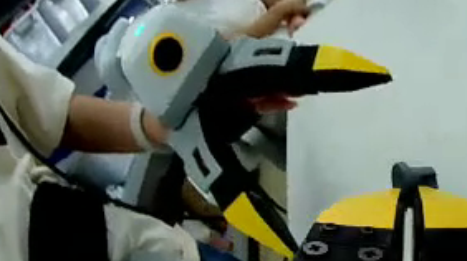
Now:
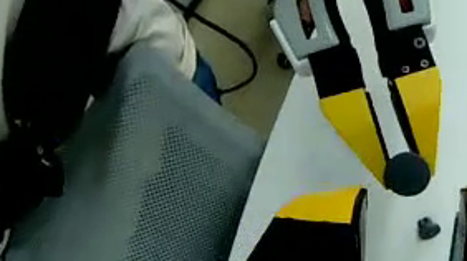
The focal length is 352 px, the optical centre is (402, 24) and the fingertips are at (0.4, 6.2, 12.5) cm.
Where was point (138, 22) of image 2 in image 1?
[126, 237]
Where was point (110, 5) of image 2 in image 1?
[99, 234]
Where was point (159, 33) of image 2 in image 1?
[152, 240]
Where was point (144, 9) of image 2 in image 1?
[127, 226]
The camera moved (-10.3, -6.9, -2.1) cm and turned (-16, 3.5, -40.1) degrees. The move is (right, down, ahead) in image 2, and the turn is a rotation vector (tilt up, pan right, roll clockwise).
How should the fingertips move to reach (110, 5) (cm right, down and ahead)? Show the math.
Same point in image 1: (99, 234)
Lens distortion: too large to triangulate
Depth by eye ≈ 19.8 cm
Right of the camera ≈ -22.1 cm
Down from the camera ≈ -1.4 cm
From the fingertips = (right, down, depth) - fingertips = (-22.1, -1.4, 19.8) - (0.4, 6.2, 12.5) = (-22.5, -7.6, 7.3) cm
Would closing now pinch that exact spot? no
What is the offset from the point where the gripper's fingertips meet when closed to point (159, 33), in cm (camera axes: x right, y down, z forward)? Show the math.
Same point in image 1: (152, 240)
Lens distortion: significant, but it mostly cancels in the depth
With the camera's turn undone = (152, 240) rotated by (16, -3.5, 40.1) degrees = (85, -72)
Shift in y = -72 - 33 = -105 px
Pixels from centre = -72 - 24 = -96 px
Depth = (focal length × move down - pixels from centre × move ahead) / shift = (352 × (-6.9) - (-96) × (-2.1)) / (-105) = (-2428.8 - 201.6) / (-105) = -2630.4 / (-105) = 25.1 cm
Right of the camera ≈ -20.9 cm
Down from the camera ≈ 0.8 cm
From the fingertips = (right, down, depth) - fingertips = (-20.9, 0.8, 25.1) - (0.4, 6.2, 12.5) = (-21.3, -5.4, 12.6) cm
Would closing now pinch that exact spot? no
